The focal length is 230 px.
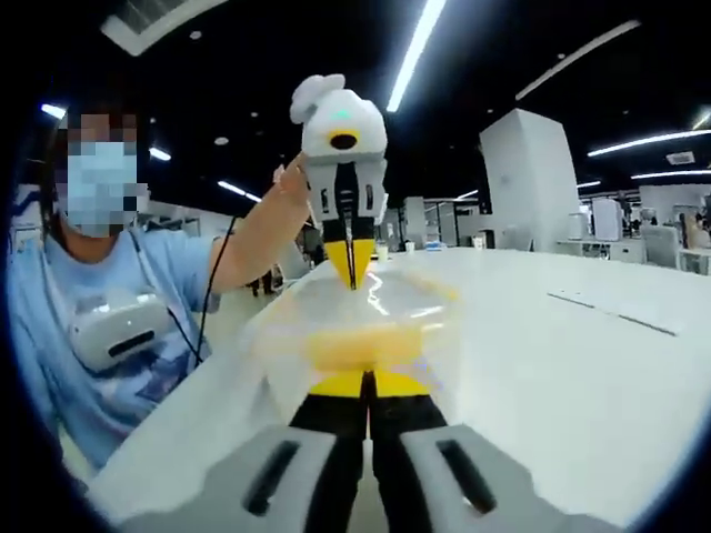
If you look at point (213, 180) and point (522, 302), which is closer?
point (522, 302)

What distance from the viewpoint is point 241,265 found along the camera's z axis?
357 millimetres

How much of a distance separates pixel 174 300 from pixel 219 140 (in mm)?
3839

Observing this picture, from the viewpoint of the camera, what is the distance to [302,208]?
1.012 ft

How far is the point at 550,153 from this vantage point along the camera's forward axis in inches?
86.71

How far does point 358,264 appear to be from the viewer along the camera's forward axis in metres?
0.219

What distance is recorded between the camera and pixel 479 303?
1.242 feet

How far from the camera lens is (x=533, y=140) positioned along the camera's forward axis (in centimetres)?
216.8

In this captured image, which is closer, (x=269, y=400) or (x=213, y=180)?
(x=269, y=400)

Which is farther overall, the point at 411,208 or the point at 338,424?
the point at 411,208

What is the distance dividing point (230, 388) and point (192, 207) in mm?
6500

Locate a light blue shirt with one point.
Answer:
(42,300)

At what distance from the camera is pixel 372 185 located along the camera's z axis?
21.7cm

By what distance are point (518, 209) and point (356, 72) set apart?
2694mm

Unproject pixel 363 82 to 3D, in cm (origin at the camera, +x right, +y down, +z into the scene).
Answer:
(-6.4, -222.2, 212.2)

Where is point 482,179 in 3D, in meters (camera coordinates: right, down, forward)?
(2.016, -1.602, 3.583)

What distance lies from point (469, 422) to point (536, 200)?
308.6 centimetres

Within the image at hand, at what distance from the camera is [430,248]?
1767 mm
